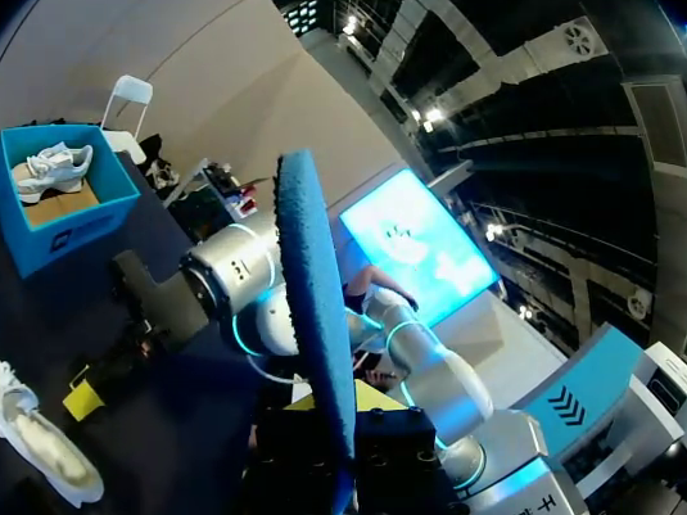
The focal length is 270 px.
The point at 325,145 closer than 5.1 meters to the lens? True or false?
True
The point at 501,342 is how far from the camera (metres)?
2.48 meters
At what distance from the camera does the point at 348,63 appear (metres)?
5.20 meters
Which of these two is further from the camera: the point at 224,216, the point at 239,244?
The point at 224,216
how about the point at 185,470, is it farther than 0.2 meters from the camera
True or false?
True
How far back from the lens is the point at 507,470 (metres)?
0.31 meters
